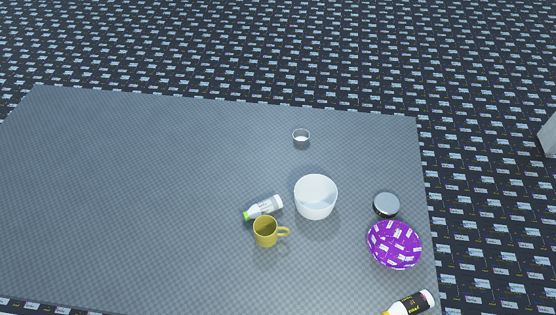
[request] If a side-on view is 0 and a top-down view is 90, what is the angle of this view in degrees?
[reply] 52
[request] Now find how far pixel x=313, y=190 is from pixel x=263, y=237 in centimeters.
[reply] 26.9
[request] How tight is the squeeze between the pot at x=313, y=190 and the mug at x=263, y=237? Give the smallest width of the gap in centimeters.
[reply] 7.8
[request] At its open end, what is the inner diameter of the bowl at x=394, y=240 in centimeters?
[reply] 15.1
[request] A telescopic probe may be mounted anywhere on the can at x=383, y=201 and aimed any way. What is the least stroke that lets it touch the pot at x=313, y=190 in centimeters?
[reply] 12.4
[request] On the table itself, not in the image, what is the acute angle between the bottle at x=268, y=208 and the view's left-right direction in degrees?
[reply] 28
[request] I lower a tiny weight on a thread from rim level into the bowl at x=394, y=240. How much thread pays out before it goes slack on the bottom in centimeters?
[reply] 4.9
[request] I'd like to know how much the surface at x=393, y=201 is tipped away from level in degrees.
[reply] 0
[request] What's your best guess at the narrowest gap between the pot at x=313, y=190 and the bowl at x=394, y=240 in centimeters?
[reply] 13.1
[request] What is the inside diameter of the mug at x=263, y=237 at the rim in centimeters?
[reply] 6.8
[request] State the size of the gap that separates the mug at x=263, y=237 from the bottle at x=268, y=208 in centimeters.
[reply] 2.5
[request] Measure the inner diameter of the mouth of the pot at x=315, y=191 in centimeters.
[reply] 13.6
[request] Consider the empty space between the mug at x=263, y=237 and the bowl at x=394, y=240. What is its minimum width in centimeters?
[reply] 23.0
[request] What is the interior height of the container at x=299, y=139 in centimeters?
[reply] 2.6
